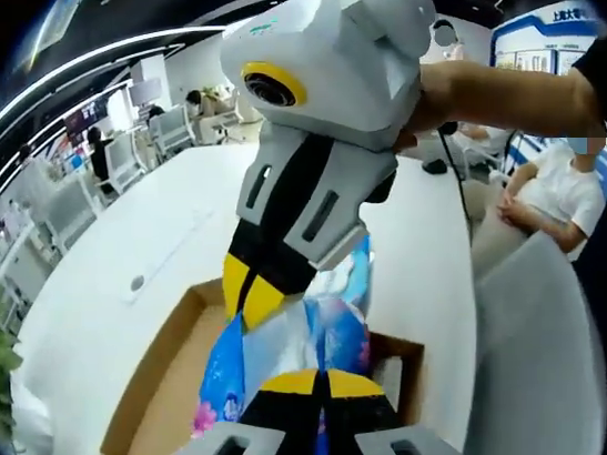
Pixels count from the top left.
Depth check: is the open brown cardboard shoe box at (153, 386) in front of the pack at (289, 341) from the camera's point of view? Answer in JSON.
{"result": false}
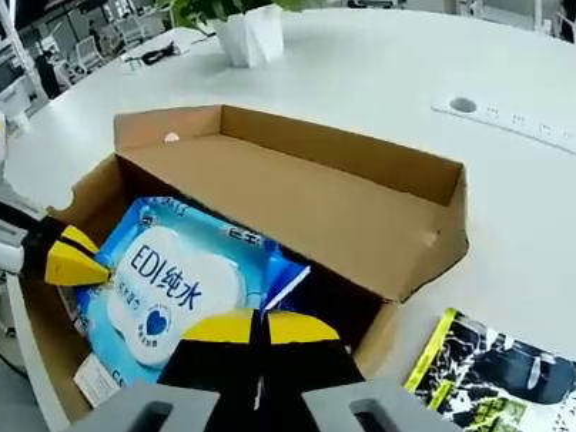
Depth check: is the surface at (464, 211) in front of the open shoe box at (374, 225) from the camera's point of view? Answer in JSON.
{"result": true}
